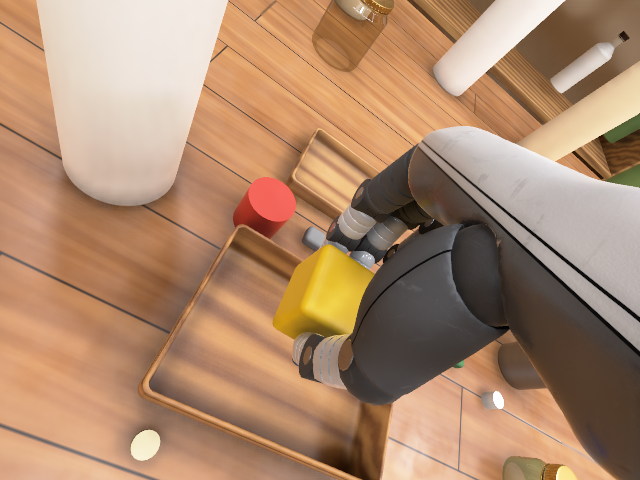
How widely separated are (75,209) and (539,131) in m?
1.073

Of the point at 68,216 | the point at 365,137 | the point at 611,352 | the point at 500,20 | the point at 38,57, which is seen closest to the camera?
the point at 611,352

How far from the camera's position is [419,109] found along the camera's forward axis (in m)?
0.800

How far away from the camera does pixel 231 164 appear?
461mm

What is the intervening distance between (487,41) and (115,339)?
0.948 m

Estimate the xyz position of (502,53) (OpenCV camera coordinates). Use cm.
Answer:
(44.4, -45.4, 81.7)

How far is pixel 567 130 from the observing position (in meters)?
0.869

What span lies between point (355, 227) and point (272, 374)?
222 mm

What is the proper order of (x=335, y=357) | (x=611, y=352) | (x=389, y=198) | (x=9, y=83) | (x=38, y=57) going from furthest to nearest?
(x=38, y=57)
(x=9, y=83)
(x=389, y=198)
(x=335, y=357)
(x=611, y=352)

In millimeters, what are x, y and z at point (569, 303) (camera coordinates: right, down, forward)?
(52, 13, 71)

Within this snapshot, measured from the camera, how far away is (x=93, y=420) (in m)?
0.282

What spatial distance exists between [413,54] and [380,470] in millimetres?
955

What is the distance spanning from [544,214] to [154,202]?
39.1 centimetres

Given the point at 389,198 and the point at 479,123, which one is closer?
the point at 389,198

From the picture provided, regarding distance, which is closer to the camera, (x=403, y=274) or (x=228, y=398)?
(x=403, y=274)

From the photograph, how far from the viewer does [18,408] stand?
26.3cm

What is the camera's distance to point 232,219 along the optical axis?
1.400ft

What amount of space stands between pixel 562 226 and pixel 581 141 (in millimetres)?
1038

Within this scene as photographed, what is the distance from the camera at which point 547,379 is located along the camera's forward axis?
0.261 ft

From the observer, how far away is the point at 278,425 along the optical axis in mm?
350

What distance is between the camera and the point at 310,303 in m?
0.200

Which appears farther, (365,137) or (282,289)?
(365,137)

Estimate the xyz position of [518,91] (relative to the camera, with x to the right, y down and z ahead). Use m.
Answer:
(0.877, -0.656, 1.484)
